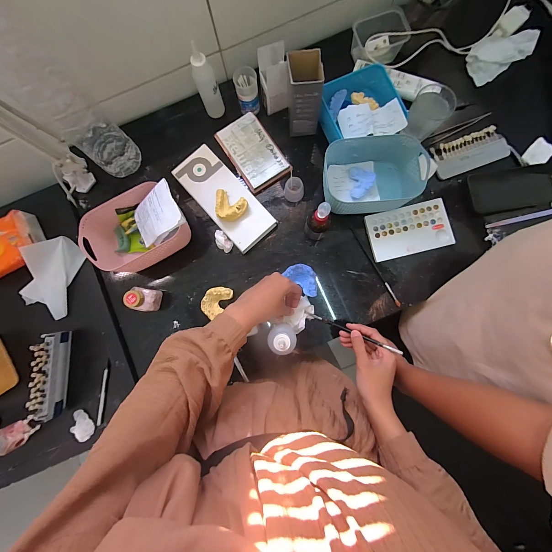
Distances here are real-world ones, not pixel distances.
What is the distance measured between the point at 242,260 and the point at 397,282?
31.0 centimetres

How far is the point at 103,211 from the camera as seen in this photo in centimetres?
50.0

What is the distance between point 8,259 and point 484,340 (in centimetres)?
94.2

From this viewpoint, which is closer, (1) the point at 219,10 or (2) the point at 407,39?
(1) the point at 219,10

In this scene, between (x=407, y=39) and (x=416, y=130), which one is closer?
(x=416, y=130)

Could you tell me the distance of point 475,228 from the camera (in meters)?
0.525

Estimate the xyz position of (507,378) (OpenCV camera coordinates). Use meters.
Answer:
(0.314, 0.138, 0.353)

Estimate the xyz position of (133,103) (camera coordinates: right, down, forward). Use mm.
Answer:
(-303, -367, 553)

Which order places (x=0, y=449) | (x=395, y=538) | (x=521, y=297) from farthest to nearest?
(x=0, y=449) > (x=521, y=297) > (x=395, y=538)

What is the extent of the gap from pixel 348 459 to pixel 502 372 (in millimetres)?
274

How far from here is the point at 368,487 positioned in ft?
0.680

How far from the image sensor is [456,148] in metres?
0.544

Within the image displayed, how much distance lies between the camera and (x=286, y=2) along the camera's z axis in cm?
51.1

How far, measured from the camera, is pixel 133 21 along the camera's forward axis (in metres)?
0.535

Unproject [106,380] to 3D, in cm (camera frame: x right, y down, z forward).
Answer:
(-38.4, 23.7, 59.0)

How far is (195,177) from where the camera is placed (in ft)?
1.726

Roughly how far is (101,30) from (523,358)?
0.868m

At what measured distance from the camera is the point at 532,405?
0.914 ft

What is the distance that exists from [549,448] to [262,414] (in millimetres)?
292

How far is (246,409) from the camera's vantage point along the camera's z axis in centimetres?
37.9

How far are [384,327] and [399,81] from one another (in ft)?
1.730

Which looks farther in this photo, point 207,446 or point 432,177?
point 432,177

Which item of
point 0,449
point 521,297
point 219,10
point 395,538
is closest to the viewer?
point 395,538
